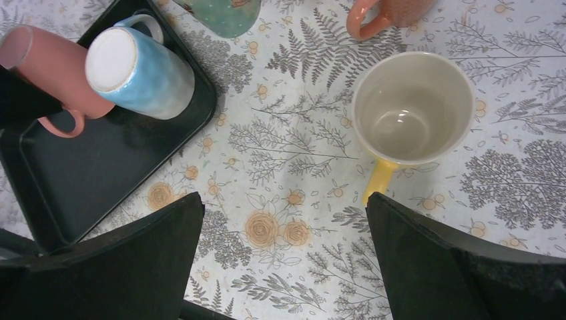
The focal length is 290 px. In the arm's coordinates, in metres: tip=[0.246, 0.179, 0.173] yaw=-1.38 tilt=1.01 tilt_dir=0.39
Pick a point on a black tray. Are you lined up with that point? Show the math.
Black tray: pixel (73, 176)
Where the gripper would land, going straight down: (334, 196)
Gap right in the image ≈ -0.386 m
Gap up in the image ≈ 0.029 m
Image right, in the arm's axes = (cos(yaw), sin(yaw)) = (cos(-1.38), sin(-1.38)) = (0.190, -0.982)
Image up, in the arm's axes = (-sin(yaw), cos(yaw)) = (0.982, 0.190)
Move = gap right * image right + gap up * image up = -0.386 * (0.190, -0.982) + 0.029 * (0.982, 0.190) = (-0.045, 0.385) m
Goal = tip + move = (0.246, 0.179) + (-0.045, 0.385) = (0.201, 0.564) m
Distance to move = sqrt((-0.045)^2 + 0.385^2) = 0.388 m
Lined up (within 0.02 m)? 0.388 >= 0.02, so no
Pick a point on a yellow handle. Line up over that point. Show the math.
Yellow handle: pixel (382, 175)
Where the gripper would land, going straight down: (334, 196)
Gap right in the image ≈ 0.049 m
Gap up in the image ≈ 0.016 m
Image right, in the arm's axes = (cos(yaw), sin(yaw)) = (cos(-1.38), sin(-1.38)) = (0.190, -0.982)
Image up, in the arm's axes = (-sin(yaw), cos(yaw)) = (0.982, 0.190)
Move = gap right * image right + gap up * image up = 0.049 * (0.190, -0.982) + 0.016 * (0.982, 0.190) = (0.025, -0.045) m
Goal = tip + move = (0.246, 0.179) + (0.025, -0.045) = (0.271, 0.134) m
Distance to move = sqrt(0.025^2 + (-0.045)^2) = 0.051 m
Lined up already (within 0.02 m)? 0.051 >= 0.02, so no
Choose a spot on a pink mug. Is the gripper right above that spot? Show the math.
Pink mug: pixel (46, 58)
Where the gripper would land, going straight down: (334, 196)
Gap right in the image ≈ -0.291 m
Gap up in the image ≈ 0.149 m
Image right, in the arm's axes = (cos(yaw), sin(yaw)) = (cos(-1.38), sin(-1.38)) = (0.190, -0.982)
Image up, in the arm's axes = (-sin(yaw), cos(yaw)) = (0.982, 0.190)
Move = gap right * image right + gap up * image up = -0.291 * (0.190, -0.982) + 0.149 * (0.982, 0.190) = (0.091, 0.314) m
Goal = tip + move = (0.246, 0.179) + (0.091, 0.314) = (0.337, 0.493) m
Distance to move = sqrt(0.091^2 + 0.314^2) = 0.327 m
Lined up (within 0.02 m)? 0.327 >= 0.02, so no
